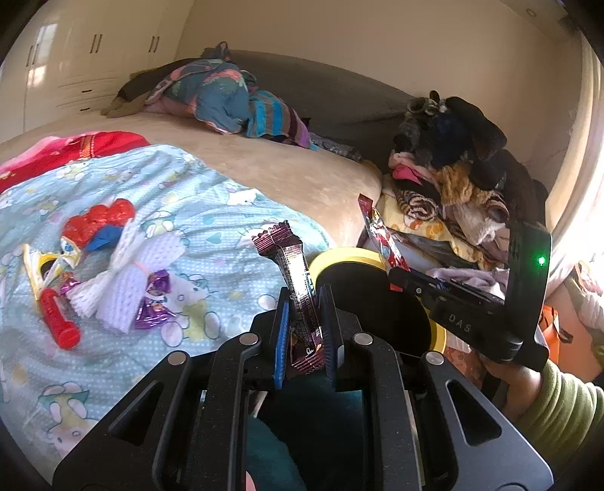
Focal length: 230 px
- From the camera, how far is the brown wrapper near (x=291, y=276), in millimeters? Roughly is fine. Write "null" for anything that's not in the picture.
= 109
